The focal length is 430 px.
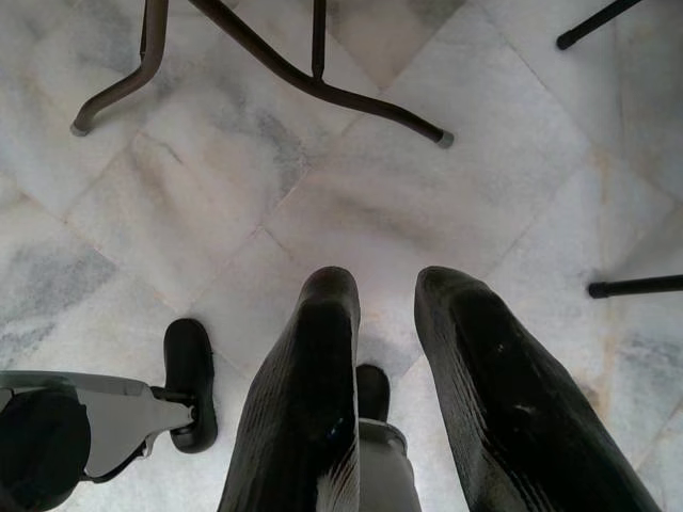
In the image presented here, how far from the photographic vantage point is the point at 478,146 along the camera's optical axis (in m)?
0.701

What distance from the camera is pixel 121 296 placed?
0.694 metres

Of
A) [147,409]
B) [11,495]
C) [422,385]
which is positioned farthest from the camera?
[422,385]

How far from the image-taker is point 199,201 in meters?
0.713

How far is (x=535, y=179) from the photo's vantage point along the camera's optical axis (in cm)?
68.9

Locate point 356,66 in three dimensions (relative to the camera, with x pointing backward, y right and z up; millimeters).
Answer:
(-736, 23, 321)

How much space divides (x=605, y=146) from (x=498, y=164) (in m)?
0.175

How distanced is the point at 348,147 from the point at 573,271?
15.94 inches

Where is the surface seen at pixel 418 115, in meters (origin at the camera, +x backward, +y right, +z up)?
(-0.715, 0.126, 0.229)

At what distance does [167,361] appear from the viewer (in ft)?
2.130

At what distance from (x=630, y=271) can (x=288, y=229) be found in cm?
53.4

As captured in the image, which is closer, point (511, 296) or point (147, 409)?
point (147, 409)

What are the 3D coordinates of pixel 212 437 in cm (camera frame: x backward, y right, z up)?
(-64.0, -19.5, -27.6)

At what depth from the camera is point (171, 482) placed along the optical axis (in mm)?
646

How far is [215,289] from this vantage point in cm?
68.7

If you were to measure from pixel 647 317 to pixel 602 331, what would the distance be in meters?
0.071

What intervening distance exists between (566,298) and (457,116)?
33.7 cm

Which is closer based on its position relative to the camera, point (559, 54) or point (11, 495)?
point (11, 495)

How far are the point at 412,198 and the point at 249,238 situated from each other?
0.271m

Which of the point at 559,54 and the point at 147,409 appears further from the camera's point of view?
the point at 559,54

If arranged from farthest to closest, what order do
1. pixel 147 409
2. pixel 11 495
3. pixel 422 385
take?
pixel 422 385
pixel 147 409
pixel 11 495

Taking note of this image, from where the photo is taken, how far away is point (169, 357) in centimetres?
64.8

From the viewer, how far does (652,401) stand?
25.00 inches
